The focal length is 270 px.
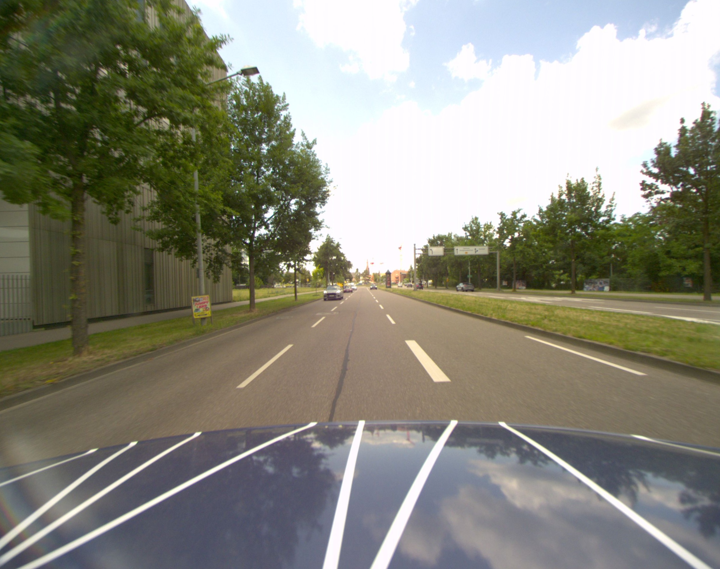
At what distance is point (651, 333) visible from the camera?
607cm

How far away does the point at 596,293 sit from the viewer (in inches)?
906

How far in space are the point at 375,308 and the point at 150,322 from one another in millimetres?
12018

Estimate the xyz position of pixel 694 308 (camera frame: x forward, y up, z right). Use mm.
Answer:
(12647, -1125, 15644)

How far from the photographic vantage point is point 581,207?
23.0 metres

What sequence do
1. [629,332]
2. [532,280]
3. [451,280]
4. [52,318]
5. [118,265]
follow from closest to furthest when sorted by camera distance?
[629,332]
[52,318]
[118,265]
[532,280]
[451,280]

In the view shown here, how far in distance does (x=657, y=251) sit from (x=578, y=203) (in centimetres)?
1253

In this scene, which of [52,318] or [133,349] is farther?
[52,318]

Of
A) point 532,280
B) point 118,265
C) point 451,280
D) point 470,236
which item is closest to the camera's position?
point 118,265

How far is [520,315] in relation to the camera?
9254 mm

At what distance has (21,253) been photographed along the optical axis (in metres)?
10.9

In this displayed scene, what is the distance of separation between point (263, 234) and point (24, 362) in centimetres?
1047

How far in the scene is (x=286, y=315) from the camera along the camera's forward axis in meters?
15.7

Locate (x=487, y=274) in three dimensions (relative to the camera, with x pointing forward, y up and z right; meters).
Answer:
(55.09, 2.08, 25.82)

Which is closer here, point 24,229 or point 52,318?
point 24,229

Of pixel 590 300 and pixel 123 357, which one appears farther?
pixel 590 300

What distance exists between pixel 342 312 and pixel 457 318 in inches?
288

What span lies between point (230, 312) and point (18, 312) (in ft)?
29.6

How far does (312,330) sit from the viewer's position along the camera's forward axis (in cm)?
1018

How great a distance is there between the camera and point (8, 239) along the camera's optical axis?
10.9 m

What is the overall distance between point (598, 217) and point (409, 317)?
71.5 ft

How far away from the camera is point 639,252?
26947 mm

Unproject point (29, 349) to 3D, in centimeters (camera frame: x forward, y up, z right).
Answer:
(860, -203, -1033)
